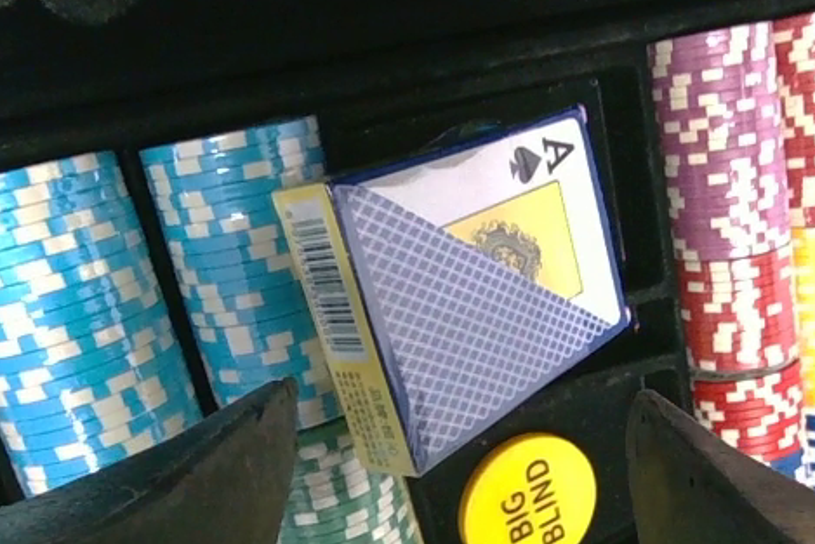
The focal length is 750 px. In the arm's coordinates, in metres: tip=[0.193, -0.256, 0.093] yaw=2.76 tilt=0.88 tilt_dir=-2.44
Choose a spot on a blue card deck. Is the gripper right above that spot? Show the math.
Blue card deck: pixel (470, 299)
Where the gripper would land: (429, 384)
Offset right in the image ~ 0.014 m
Offset up in the image ~ 0.017 m
Image right, in the arm's axes = (cos(yaw), sin(yaw)) = (cos(2.76), sin(2.76)) = (-0.928, 0.372)
Image up, in the arm's axes = (-sin(yaw), cos(yaw)) = (-0.372, -0.928)
Move = offset right * image right + offset up * image up = 0.014 * (-0.928, 0.372) + 0.017 * (-0.372, -0.928) = (-0.019, -0.011) m
New position = tip + move = (0.193, -0.256) + (-0.019, -0.011) = (0.174, -0.267) m
Length of the move = sqrt((-0.019)**2 + (-0.011)**2) = 0.022 m
Lined up (within 0.02 m)? 0.022 >= 0.02, so no
